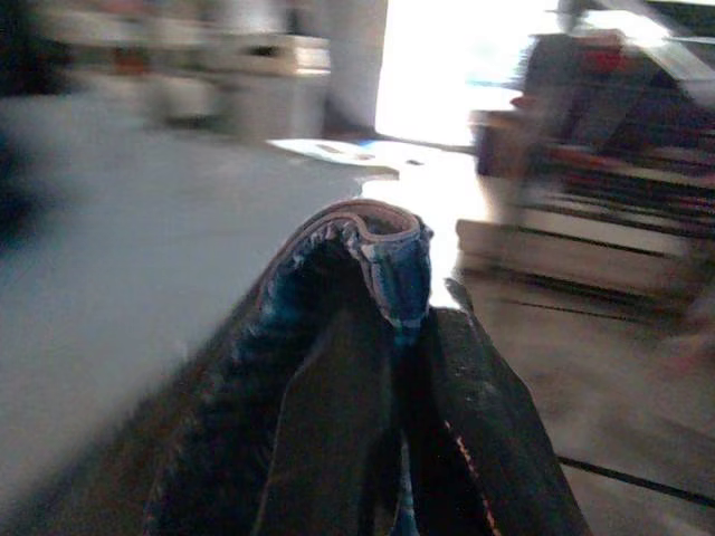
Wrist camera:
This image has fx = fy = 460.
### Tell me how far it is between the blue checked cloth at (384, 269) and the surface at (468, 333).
About 0.6 inches

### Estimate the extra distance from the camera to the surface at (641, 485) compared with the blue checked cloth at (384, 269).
About 29.9 inches

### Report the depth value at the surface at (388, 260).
About 2.6 inches

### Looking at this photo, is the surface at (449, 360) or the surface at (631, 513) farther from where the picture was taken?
The surface at (631, 513)

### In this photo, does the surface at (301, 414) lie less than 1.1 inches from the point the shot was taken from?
No

